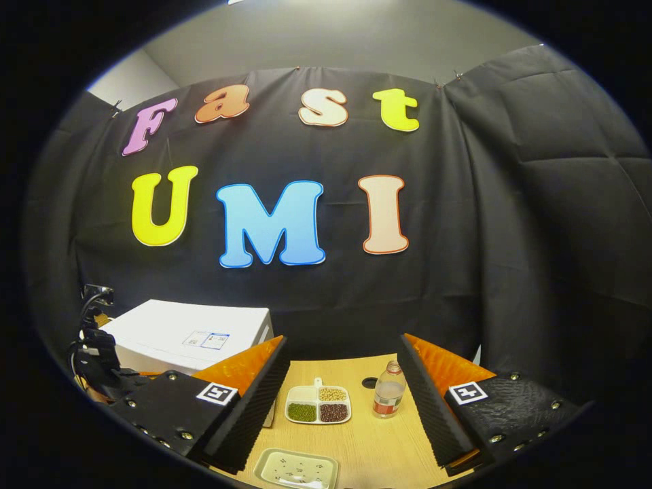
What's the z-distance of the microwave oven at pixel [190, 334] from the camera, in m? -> 0.353 m
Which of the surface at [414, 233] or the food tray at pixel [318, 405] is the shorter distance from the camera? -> the food tray at pixel [318, 405]
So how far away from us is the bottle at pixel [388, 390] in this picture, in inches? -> 12.3 in
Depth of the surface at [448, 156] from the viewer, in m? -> 0.682 m
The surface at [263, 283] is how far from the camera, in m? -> 0.680 m
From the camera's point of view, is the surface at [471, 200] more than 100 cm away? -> no
